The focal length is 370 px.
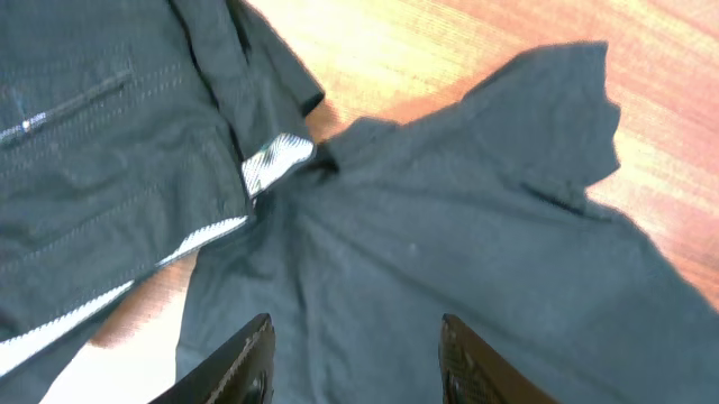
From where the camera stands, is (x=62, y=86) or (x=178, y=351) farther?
(x=178, y=351)

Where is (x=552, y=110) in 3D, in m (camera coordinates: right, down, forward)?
(0.172, -0.083, 0.325)

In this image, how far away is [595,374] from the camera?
0.322 m

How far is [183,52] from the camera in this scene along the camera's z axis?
0.185 meters

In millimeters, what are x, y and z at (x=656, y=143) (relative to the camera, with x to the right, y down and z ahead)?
(286, -58, 348)

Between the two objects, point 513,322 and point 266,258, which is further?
point 513,322

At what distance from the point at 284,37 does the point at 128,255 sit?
7.48 inches

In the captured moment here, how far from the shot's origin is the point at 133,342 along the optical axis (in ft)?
0.805

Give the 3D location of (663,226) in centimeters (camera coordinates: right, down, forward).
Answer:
(29.0, 2.2, 34.5)

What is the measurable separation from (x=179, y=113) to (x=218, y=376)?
0.160 metres

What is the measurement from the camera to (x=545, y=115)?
1.060ft

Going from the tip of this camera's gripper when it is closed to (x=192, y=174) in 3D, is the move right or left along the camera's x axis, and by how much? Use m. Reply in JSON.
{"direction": "left", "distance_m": 0.084}

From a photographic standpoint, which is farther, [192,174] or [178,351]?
[178,351]

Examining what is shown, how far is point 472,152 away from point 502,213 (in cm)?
5.9

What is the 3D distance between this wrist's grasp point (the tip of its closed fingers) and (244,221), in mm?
108

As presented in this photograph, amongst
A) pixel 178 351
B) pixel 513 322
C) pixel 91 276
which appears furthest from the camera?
pixel 513 322

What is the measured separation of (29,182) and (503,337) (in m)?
0.337

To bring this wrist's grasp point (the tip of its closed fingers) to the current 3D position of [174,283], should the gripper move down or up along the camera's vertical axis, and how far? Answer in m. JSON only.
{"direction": "down", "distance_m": 0.022}

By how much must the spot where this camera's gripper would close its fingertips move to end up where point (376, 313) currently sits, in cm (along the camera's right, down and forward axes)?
(1.4, 5.2, 18.7)

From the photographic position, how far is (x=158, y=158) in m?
0.186

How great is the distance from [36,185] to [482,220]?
0.964ft

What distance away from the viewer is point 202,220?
18.1cm

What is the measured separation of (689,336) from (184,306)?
0.447 metres

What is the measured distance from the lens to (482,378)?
64 mm

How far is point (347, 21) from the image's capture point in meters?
0.289

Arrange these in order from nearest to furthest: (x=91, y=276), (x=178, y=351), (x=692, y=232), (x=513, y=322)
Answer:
(x=91, y=276) < (x=178, y=351) < (x=513, y=322) < (x=692, y=232)

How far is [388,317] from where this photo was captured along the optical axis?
28.4 centimetres
